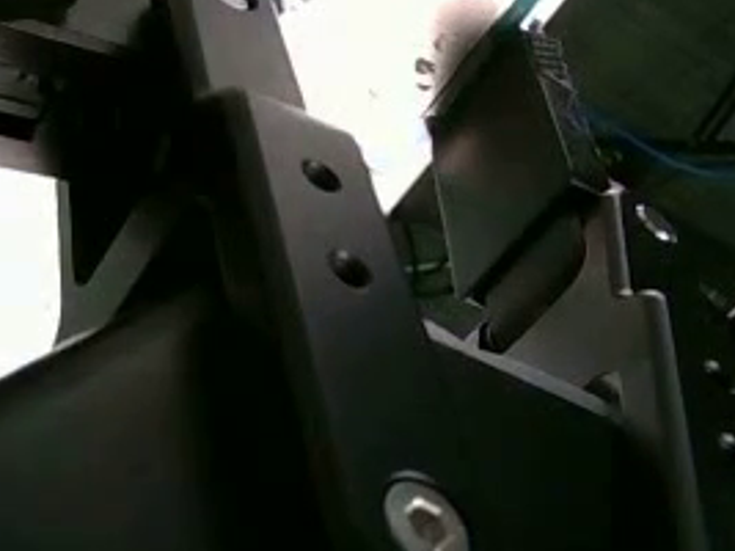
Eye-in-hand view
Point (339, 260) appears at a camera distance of 3.3 inches.
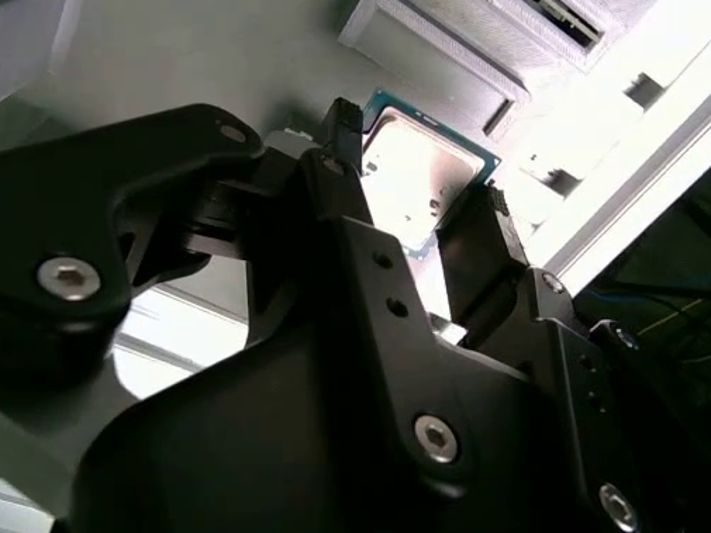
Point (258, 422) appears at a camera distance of 2.6 inches.
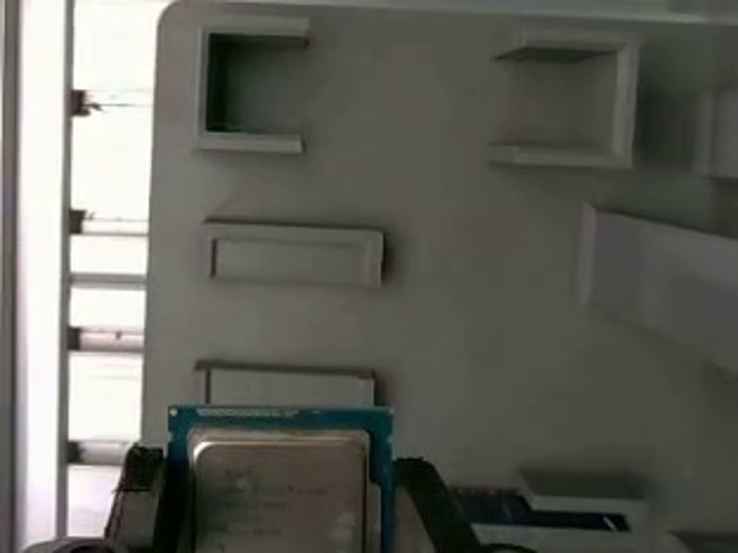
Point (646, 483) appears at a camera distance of 13.1 inches.
